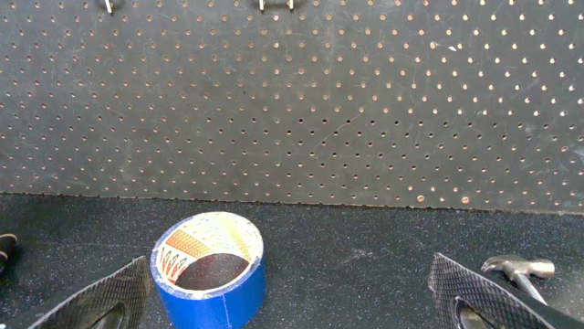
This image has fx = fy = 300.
Q: Suppose the image were accidentally flipped left-to-right. On which side of centre would the hammer at 516,266 then be, right or left?
1) right
2) left
A: 2) left
Q: If the hammer at 516,266 gets towed away from the middle of the image, which side goes first, left or right?
1) right
2) left
A: 1) right
